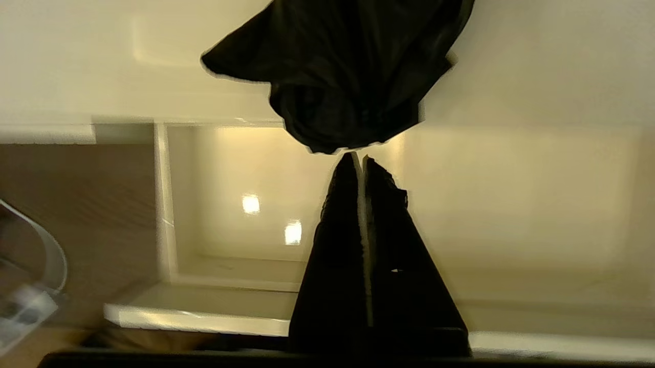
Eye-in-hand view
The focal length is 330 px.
Depth of the drawer at <164, 204> from the viewer in millimetres? 375 mm
how far apart the garment at <342, 66> and pixel <33, 69>
(in millimetres) 291 mm
Need depth of the garment at <342, 66> from the camera. (in millimetres) 181 mm
Distance, the drawer at <164, 204> to pixel <574, 190> in millimetres? 484 mm
